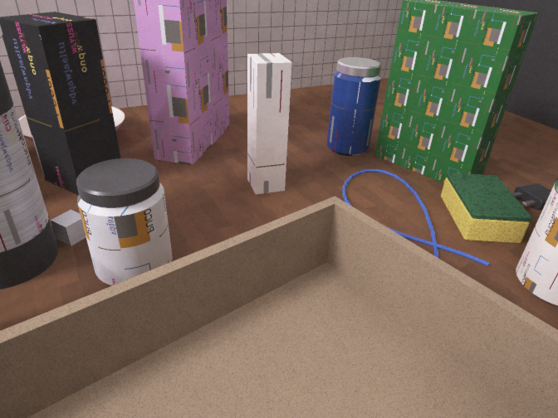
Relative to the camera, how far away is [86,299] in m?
0.28

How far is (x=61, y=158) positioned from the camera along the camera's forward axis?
508 millimetres

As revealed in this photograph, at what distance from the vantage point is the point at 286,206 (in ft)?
1.72

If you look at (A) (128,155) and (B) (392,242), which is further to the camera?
(A) (128,155)

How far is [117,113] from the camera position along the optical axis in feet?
2.29

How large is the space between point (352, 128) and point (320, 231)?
0.932ft

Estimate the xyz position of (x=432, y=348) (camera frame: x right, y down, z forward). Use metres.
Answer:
(0.127, 0.116, 0.342)

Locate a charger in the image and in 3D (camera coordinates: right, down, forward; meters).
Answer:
[532,195], at (0.337, -0.018, 0.545)

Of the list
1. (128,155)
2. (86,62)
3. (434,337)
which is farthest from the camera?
(128,155)

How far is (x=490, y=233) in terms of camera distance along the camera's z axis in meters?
0.47

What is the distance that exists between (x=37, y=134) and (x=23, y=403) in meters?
0.35

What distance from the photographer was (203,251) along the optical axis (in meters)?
0.32

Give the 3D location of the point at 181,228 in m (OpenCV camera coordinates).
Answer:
(-0.112, 0.023, 0.477)

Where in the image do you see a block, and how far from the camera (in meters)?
[69, 227], 0.432 meters

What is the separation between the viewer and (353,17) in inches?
37.24

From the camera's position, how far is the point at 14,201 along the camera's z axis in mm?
359

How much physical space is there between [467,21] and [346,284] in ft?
1.16

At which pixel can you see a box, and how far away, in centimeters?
(450, 85), 54.0 centimeters

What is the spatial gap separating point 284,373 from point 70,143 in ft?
1.20

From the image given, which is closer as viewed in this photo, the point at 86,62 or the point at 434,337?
the point at 434,337
